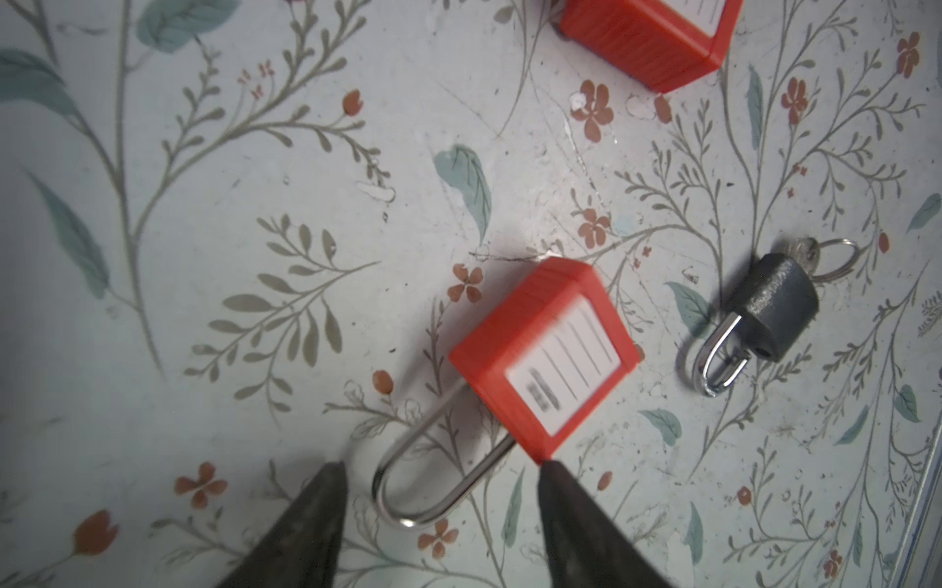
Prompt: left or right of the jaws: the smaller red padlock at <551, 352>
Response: right

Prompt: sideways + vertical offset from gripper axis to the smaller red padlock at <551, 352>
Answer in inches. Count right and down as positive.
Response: 1.2, -1.3

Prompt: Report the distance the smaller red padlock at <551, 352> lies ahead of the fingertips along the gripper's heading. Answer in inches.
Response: 0.5

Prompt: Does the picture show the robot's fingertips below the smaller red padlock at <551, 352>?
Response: yes

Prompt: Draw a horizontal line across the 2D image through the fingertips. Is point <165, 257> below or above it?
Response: above

